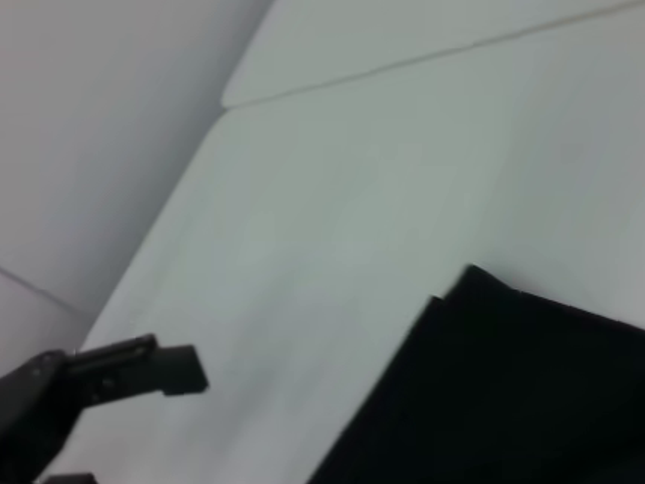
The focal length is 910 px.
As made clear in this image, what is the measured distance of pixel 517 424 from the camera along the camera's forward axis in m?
0.34

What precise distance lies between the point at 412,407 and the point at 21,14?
0.55 metres

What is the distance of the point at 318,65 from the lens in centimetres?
71.0

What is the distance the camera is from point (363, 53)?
659mm

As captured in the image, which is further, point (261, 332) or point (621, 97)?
point (261, 332)

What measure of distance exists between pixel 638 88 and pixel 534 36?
0.10m

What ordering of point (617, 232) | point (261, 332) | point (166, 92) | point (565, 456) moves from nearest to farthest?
point (565, 456) < point (617, 232) < point (261, 332) < point (166, 92)

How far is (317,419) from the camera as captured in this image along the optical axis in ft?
1.52

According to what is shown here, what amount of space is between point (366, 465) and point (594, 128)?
0.608 feet

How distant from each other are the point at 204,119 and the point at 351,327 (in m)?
0.45

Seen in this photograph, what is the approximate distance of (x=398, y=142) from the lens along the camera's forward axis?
0.55 metres

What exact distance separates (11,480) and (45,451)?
0.02 m

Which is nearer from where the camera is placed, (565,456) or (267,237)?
(565,456)

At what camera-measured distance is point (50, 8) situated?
792mm

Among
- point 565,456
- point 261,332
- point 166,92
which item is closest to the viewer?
point 565,456

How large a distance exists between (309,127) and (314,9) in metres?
0.17

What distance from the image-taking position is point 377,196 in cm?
53.9

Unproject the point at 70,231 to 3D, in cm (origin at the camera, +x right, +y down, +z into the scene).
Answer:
(-22.4, -1.0, 81.6)

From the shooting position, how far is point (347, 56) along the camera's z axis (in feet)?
2.23

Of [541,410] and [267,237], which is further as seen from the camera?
[267,237]

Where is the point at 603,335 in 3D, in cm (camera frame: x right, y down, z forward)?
(10.6, 3.5, 34.5)

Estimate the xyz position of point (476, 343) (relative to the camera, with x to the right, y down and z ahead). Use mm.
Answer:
(66, 43, 390)

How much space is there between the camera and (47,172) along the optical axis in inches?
31.56
